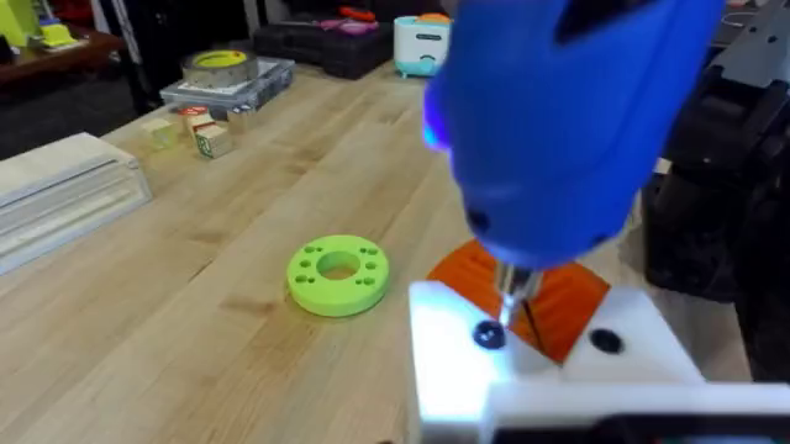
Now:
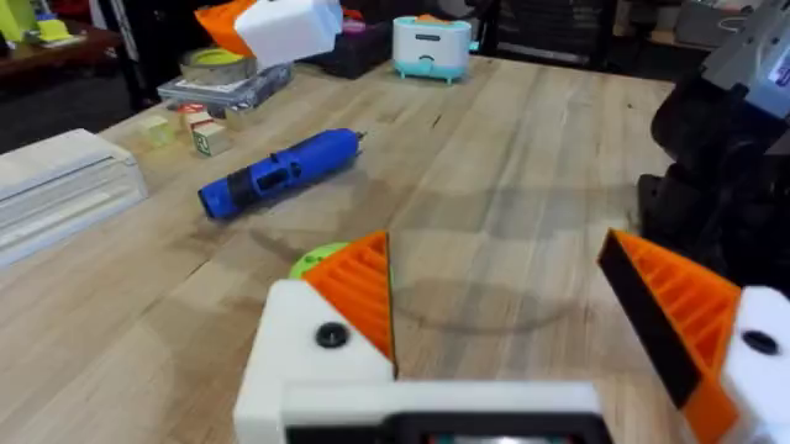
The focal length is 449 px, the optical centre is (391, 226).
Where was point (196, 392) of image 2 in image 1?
[200, 393]
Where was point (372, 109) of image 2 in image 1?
[373, 109]
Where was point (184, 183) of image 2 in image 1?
[187, 185]
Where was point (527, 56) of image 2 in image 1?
hidden
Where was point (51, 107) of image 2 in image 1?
[55, 112]
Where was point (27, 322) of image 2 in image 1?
[33, 325]
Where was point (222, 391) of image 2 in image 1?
[226, 392]
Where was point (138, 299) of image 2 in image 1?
[142, 301]
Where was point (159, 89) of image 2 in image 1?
[162, 92]
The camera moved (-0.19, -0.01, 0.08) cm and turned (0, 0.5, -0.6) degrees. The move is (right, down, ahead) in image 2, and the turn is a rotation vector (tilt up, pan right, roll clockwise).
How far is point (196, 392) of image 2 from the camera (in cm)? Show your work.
Match in image 1: (200, 393)
Lens distortion: small
With the camera's turn undone = (200, 393) rotated by (0, -0.5, 0.6) degrees = (194, 392)
Disparity in x = 194 - 196 = -2 px, too small to triangulate
Depth ≈ 31.3 cm
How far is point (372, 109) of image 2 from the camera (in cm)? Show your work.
Match in image 1: (373, 109)
Lens distortion: small
With the camera's turn undone = (373, 109) rotated by (0, -0.5, 0.6) degrees = (370, 109)
Disparity in x = 370 - 372 = -2 px, too small to triangulate
Depth ≈ 69.9 cm
